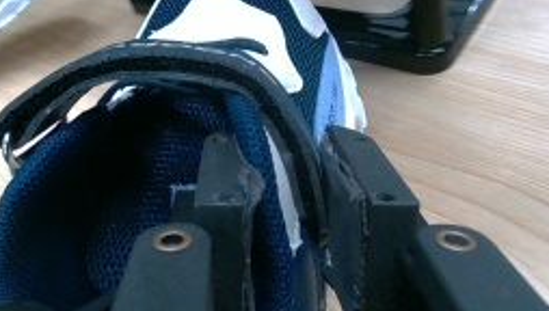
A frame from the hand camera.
From the camera's viewpoint, the closer of the spot at pixel (206, 65) and the spot at pixel (519, 255) is the spot at pixel (206, 65).
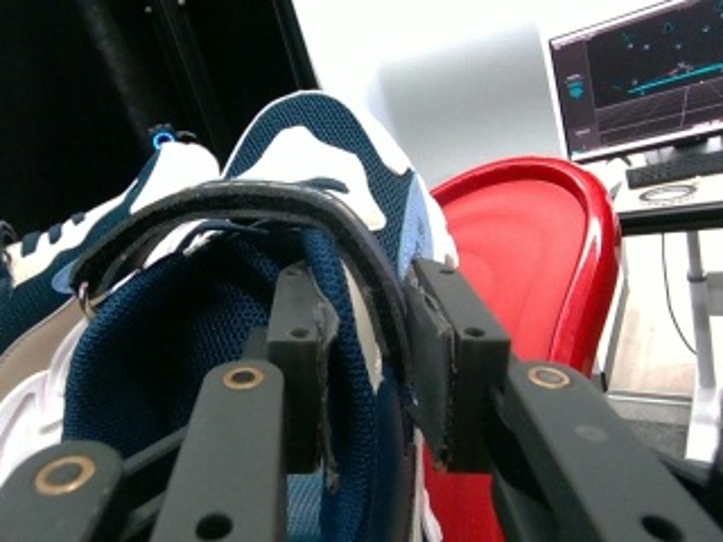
From the camera's viewpoint, the closer of the spot at pixel (640, 247) and the spot at pixel (64, 118) is the spot at pixel (64, 118).
